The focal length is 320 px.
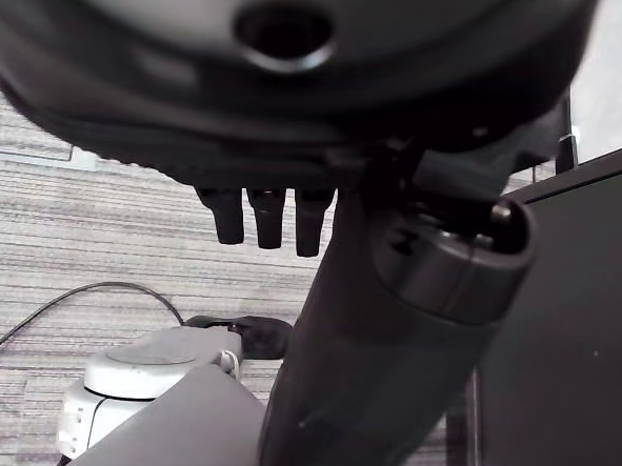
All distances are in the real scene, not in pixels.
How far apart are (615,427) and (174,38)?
1.145 ft

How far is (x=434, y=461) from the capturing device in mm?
572

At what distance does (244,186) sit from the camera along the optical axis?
0.245ft

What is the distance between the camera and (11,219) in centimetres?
48.8

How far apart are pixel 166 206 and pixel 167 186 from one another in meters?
0.036

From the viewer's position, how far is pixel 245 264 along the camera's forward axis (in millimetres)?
557

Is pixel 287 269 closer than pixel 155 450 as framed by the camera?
No

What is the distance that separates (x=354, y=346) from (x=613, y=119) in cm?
98.5

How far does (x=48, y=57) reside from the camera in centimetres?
4.3

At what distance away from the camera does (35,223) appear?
19.47 inches

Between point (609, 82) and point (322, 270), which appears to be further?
point (609, 82)

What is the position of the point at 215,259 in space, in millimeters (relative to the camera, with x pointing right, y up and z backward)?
(-166, -46, -547)

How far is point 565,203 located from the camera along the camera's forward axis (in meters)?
0.290

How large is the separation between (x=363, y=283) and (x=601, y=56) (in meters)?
1.076

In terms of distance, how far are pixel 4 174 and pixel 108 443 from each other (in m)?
0.594

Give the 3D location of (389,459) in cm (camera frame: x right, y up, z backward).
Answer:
(1.9, -5.5, -7.5)

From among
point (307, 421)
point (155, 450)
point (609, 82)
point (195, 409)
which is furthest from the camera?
point (609, 82)

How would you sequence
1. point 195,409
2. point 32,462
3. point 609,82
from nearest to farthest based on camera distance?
point 195,409 < point 32,462 < point 609,82

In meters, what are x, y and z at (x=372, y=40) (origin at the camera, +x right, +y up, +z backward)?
(0.008, 0.024, -0.040)

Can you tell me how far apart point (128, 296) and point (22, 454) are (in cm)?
26.2

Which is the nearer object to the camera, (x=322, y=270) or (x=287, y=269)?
(x=322, y=270)

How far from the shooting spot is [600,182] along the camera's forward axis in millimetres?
263

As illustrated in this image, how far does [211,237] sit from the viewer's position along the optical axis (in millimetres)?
553
